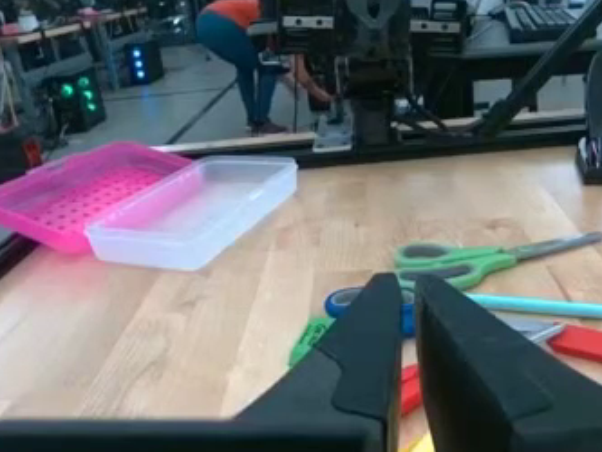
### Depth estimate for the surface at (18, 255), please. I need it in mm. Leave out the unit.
602

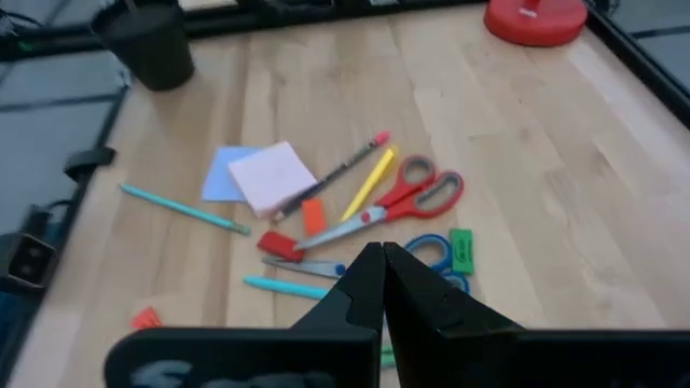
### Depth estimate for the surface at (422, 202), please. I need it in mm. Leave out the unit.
374

